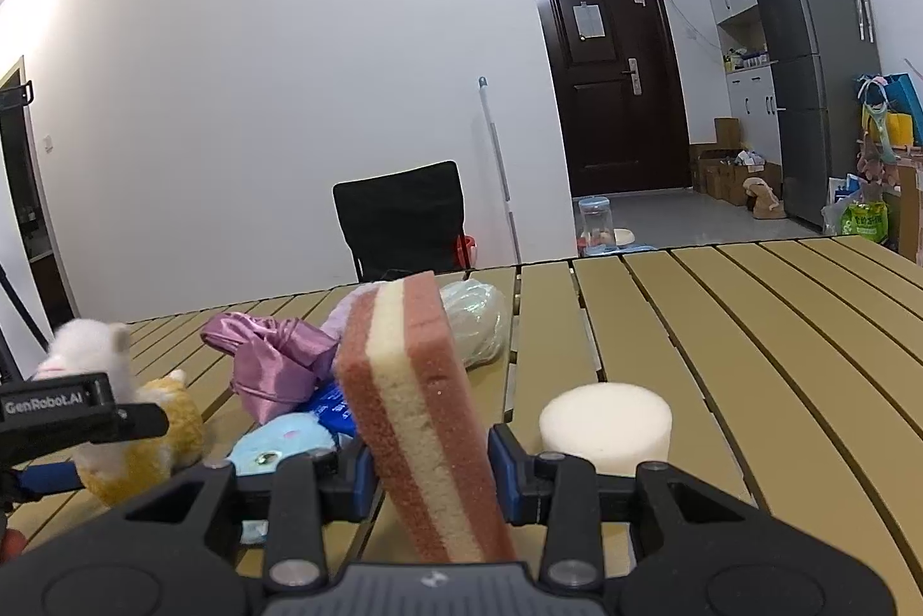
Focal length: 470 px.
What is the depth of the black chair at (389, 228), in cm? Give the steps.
Real span ≈ 34.8 cm
Endpoints: (344, 238), (463, 213)
Span in pixels = √((463 − 344)² + (238 − 213)²) = 122 px
Distance = focal length × real span ÷ span in pixels = 470 × 34.8 ÷ 122 = 134.1 cm
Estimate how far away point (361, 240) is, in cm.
132.4
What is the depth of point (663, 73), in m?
3.189
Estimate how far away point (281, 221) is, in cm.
185.5
